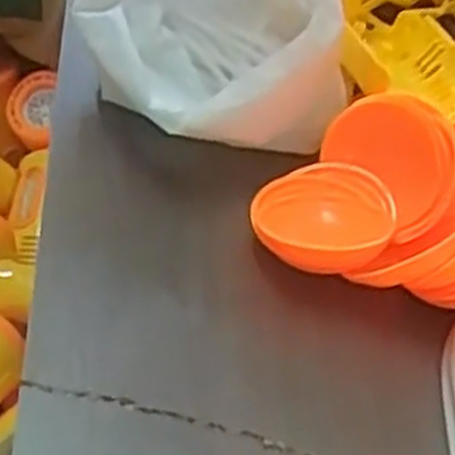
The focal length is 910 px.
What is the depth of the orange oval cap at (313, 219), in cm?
38.9
